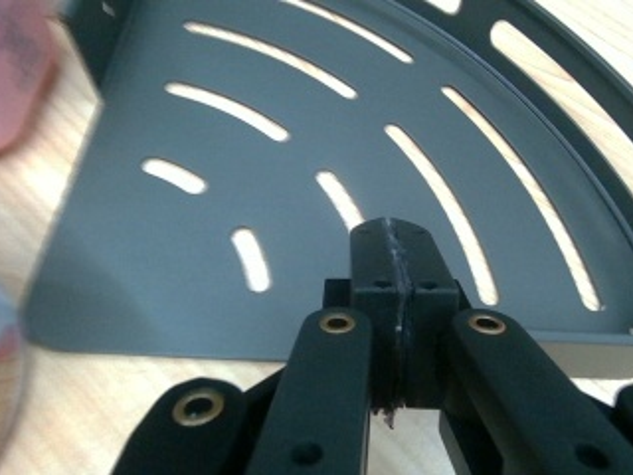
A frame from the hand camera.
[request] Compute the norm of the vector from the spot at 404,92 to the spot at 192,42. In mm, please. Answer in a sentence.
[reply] Between the spot at 404,92 and the spot at 192,42, the distance is 100 mm.
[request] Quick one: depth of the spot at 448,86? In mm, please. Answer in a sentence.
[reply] The estimated depth of the spot at 448,86 from the camera is 201 mm.
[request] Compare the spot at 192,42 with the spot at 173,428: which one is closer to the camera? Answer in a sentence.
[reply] Checking the spot at 192,42 against the spot at 173,428, the one with less depth is the spot at 173,428.
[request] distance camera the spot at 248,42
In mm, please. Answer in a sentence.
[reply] Judging by eye, the spot at 248,42 is 204 mm from the camera.
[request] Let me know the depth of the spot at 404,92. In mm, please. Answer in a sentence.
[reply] The distance from the camera to the spot at 404,92 is 197 mm.
